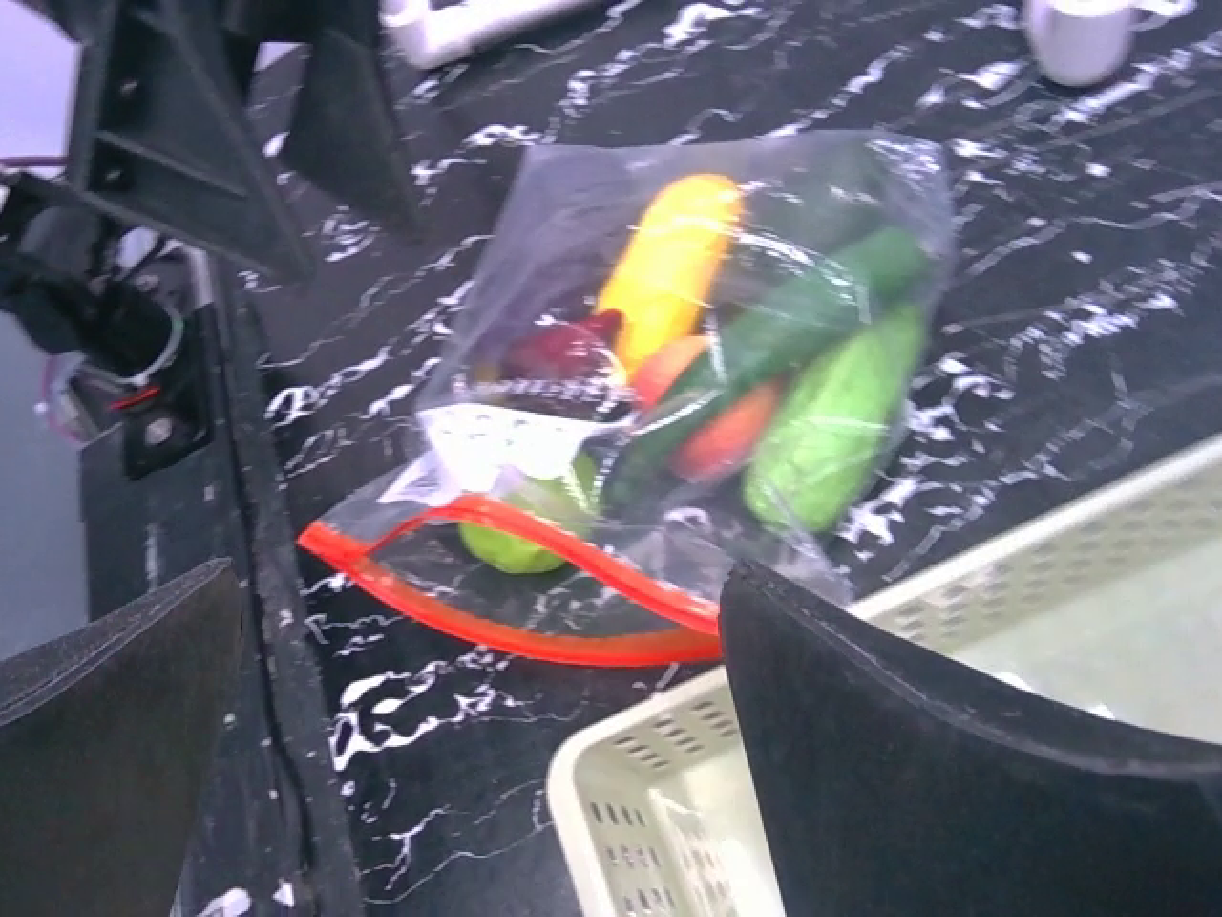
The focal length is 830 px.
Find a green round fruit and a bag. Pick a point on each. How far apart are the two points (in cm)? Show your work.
Green round fruit: at (558, 501), depth ≈ 31.2 cm
Bag: at (659, 400), depth ≈ 33.5 cm
Gap across the image ≈ 5.8 cm
Depth gap = 33.5 - 31.2 = 2.3 cm
Distance = √(gap across the image² + depth gap²) = √(5.8² + 2.3²) = 6.2 cm
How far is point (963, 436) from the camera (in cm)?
35.2
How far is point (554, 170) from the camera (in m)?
0.41
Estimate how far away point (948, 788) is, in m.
0.07
